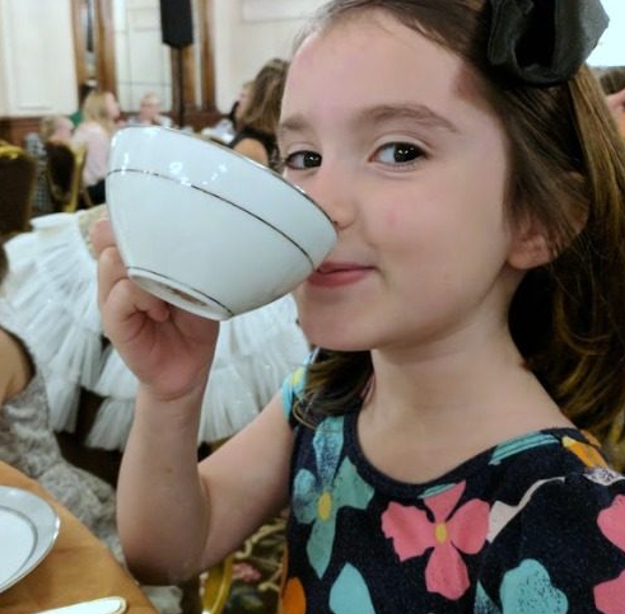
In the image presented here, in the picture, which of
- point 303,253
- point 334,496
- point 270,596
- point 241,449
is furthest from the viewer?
point 270,596

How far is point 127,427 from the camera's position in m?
1.40

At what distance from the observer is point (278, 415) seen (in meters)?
0.99

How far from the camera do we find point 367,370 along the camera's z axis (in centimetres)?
94

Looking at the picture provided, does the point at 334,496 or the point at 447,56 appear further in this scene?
the point at 334,496

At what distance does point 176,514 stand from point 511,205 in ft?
1.62

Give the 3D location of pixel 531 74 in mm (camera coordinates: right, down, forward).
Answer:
(182, -194, 647)

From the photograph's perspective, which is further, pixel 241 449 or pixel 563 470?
pixel 241 449

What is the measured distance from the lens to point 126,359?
2.49 ft

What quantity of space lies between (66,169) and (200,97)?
456 centimetres

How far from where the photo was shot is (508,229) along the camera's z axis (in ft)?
2.33

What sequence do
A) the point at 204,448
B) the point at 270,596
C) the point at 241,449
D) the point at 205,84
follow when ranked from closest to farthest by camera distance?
the point at 241,449 → the point at 204,448 → the point at 270,596 → the point at 205,84

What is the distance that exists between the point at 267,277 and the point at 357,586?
1.35ft

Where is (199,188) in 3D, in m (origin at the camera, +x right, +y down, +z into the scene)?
(-0.07, -0.07, 0.46)

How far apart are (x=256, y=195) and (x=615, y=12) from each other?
15.8 feet

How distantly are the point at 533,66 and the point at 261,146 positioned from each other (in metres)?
2.39

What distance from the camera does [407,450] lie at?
31.2 inches

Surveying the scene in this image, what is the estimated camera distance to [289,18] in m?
9.58

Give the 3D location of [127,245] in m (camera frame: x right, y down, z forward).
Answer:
(-0.12, -0.04, 0.51)

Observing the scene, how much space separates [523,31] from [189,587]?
1017 millimetres

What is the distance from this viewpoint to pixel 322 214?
19.2 inches

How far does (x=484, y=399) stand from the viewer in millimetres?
752

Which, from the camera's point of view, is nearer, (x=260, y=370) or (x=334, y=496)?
(x=334, y=496)
